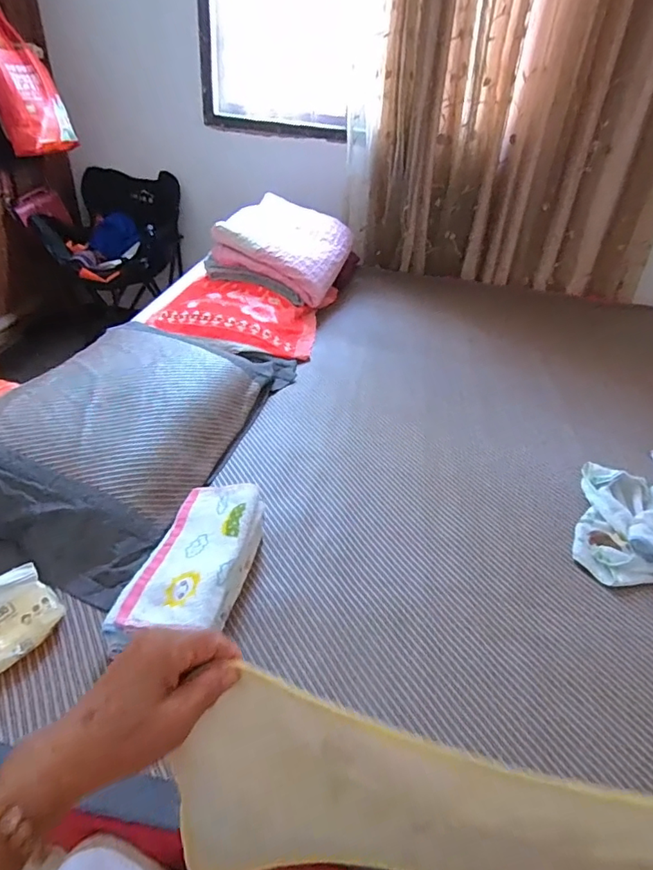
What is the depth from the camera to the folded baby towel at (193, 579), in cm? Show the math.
Opposite edges: (233, 484), (114, 654)
Physical size parallel to the image plane ≈ 28.5 cm
Size in pixels = √((233 − 114)² + (654 − 484)²) = 208 px
Focal length ≈ 490 px
Distance from the camera = focal length × physical size ÷ size in pixels = 490 × 28.5 ÷ 208 = 67.1 cm
